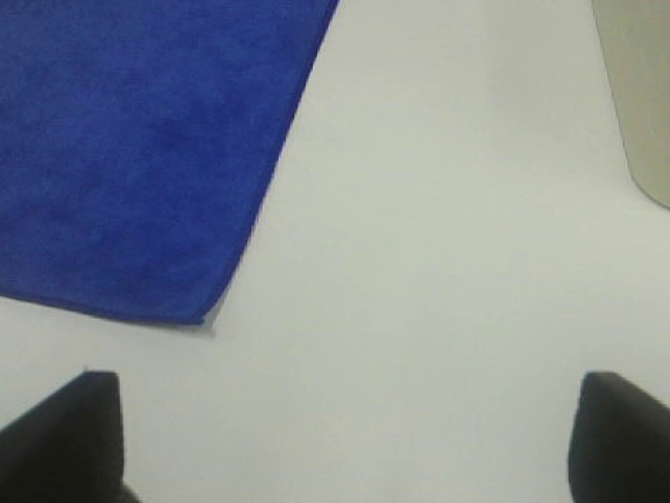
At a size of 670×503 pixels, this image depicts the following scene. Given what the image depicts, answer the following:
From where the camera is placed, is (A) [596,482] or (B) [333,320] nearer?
(A) [596,482]

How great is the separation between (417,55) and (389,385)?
22.0 cm

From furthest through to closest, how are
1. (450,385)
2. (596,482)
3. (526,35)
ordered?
1. (526,35)
2. (450,385)
3. (596,482)

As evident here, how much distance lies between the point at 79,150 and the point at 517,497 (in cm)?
28.1

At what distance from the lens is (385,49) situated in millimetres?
447

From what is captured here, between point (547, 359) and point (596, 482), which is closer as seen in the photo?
point (596, 482)

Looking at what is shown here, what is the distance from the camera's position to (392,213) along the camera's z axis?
37.9 centimetres

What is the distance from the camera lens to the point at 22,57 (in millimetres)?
424

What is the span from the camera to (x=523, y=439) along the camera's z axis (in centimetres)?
31.6

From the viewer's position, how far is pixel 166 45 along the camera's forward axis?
1.426 feet

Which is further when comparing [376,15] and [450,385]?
[376,15]

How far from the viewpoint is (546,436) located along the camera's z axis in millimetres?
316

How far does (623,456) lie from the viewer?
107 millimetres

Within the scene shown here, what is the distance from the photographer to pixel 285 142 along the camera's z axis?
15.82 inches

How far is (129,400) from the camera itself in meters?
0.321

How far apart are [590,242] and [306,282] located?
150mm

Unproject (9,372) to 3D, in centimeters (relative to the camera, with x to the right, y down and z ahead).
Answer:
(-14.5, 5.4, 32.6)

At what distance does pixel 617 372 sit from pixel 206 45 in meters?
0.296

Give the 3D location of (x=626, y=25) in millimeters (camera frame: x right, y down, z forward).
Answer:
(162, -126, 395)

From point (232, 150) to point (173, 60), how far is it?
0.256ft

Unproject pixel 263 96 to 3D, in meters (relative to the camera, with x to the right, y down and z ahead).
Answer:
(-0.042, -0.090, 0.416)

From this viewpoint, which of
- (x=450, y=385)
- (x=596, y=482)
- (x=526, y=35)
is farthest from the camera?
(x=526, y=35)

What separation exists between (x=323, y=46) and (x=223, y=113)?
8.4cm
